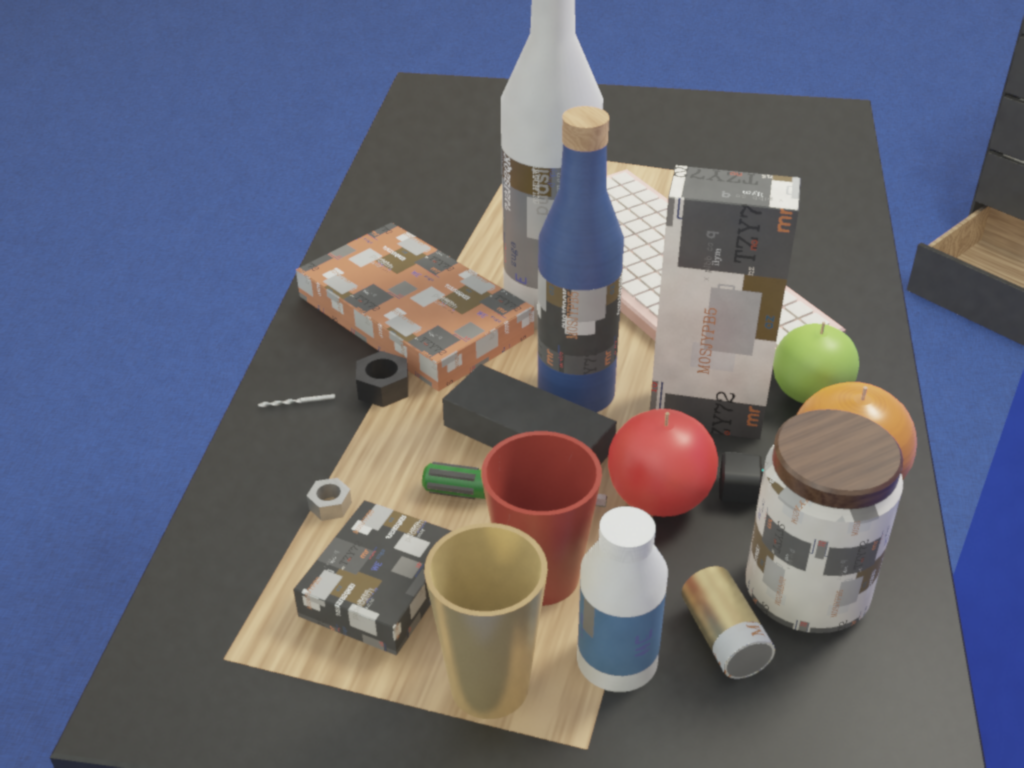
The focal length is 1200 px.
Where along the depth axis is the cup located at (487,638), counting from the camera, in mm? Roughly is fine. Leave out the unit.
=> 635
what depth is the bottle located at (580,271) at
Answer in mm. Roughly is fine. Leave out the unit.
=> 815
Tell me the distance from the camera to the plug located at (740,477). Answer in mm. Roughly is fine. Leave out the unit.
=> 812
how far apart point (521,414) and the cup located at (487,638)
Answer in mm. Roughly is fine. Leave out the unit.
=> 251
Could you estimate how far point (521,414) is from the camera, in mm? Roughly is fine. Leave out the unit.
=> 858
Please report the distance between the lens and point (446,469). Answer in mm. Roughly is fine. Leave out the unit.
=> 826
If I'm looking through this camera, how far away is point (801,576), in mm? Roughly is fine. Leave out the unit.
=> 707
Verify: point (166,34) has smaller depth from the camera than point (45,441). Return a boolean.
=> False
